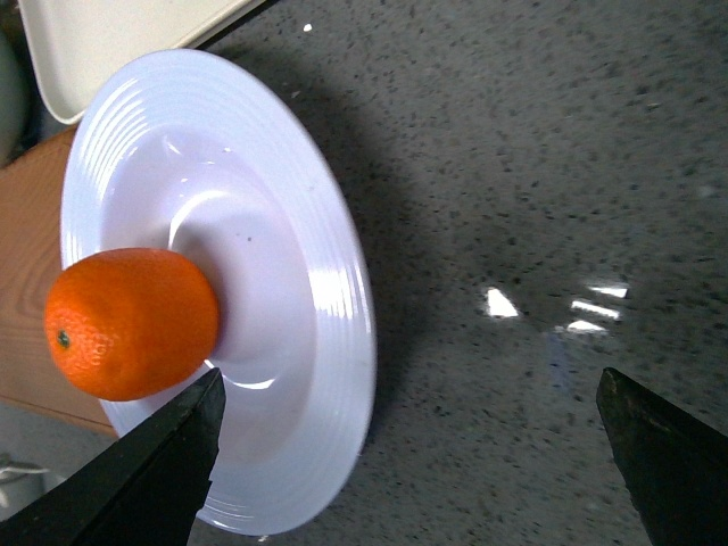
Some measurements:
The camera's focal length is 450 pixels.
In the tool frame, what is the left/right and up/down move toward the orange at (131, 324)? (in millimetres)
It's 104 millimetres left and 39 millimetres down in the gripper's frame.
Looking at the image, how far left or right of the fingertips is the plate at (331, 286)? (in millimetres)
It's 19 millimetres left.
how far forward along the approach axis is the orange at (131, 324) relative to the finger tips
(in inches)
2.9 inches ahead.
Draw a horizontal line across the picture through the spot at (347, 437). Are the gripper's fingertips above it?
Yes.
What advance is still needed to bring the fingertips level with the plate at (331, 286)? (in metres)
0.055 metres ahead.
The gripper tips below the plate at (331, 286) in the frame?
Yes.
